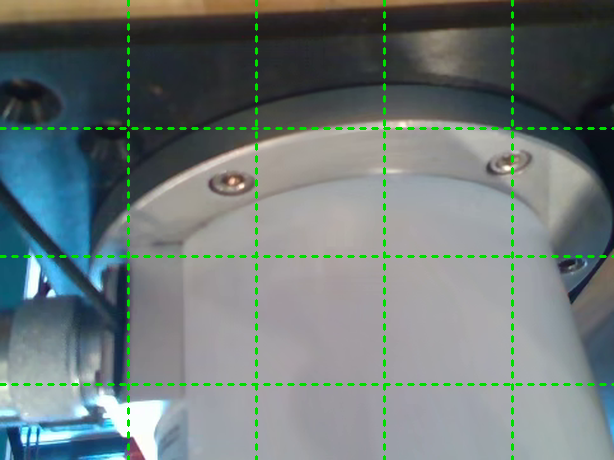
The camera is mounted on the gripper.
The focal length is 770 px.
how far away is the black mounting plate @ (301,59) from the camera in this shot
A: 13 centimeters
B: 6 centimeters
A

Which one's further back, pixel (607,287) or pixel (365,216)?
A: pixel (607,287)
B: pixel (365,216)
A

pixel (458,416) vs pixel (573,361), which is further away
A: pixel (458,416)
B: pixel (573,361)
B

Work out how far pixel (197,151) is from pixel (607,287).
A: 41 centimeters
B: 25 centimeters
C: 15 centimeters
C

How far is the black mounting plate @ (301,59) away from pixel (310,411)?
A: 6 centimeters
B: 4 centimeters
A

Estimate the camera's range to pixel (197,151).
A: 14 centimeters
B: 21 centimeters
A

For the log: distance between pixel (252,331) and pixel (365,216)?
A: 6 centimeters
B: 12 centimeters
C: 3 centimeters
C

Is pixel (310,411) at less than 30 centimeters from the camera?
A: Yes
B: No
A

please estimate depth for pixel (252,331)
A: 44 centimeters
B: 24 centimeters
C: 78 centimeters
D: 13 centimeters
D

